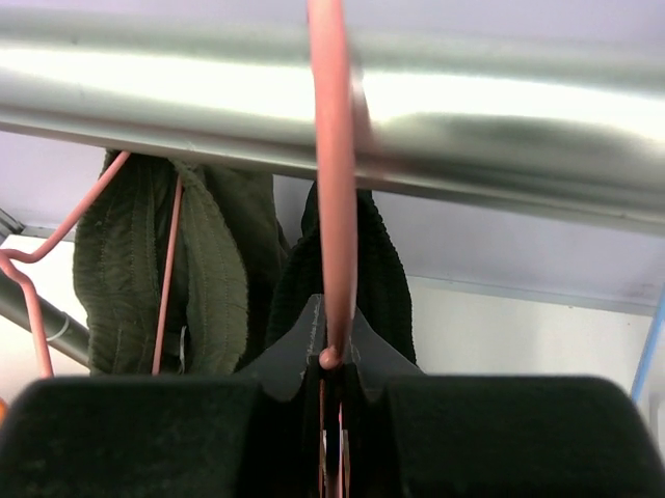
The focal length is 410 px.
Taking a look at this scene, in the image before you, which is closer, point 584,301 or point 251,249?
point 251,249

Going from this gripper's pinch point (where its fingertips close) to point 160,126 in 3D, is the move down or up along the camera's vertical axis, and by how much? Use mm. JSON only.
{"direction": "up", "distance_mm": 53}

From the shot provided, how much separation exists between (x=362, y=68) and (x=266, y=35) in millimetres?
26

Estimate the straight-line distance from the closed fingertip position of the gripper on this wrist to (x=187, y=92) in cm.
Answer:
8.5

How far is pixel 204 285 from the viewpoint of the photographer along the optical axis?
295mm

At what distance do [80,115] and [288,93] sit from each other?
61 mm

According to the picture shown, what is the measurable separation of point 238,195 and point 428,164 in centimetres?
28.2

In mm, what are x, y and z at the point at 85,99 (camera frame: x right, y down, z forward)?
(-66, -41, 106)

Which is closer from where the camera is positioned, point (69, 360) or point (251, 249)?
point (251, 249)

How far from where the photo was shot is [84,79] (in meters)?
0.104

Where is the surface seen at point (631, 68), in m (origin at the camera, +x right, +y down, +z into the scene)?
(0.061, -0.038, 0.083)

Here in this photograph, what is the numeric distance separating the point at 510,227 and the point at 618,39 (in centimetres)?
23.7

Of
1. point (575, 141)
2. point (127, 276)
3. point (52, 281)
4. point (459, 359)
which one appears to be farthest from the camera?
point (52, 281)

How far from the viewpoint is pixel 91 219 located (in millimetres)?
259

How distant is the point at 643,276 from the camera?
532 millimetres

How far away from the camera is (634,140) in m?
0.082

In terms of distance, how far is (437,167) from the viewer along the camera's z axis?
3.73 inches

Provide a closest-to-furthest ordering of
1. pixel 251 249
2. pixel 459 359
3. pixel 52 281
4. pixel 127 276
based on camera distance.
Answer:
1. pixel 127 276
2. pixel 251 249
3. pixel 459 359
4. pixel 52 281

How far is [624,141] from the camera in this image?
82mm

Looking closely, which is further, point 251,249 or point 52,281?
point 52,281

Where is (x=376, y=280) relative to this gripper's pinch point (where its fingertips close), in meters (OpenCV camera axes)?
(0.023, -0.005, 0.071)

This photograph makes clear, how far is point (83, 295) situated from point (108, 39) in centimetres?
19.8

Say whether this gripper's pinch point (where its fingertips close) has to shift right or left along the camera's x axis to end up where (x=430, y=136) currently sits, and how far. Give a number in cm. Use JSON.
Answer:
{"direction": "right", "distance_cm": 2.3}

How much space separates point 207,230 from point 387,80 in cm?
22.2

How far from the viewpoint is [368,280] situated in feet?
0.725

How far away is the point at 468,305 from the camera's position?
0.600 m

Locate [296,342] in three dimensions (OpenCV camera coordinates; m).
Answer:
(-0.010, 0.022, 0.099)
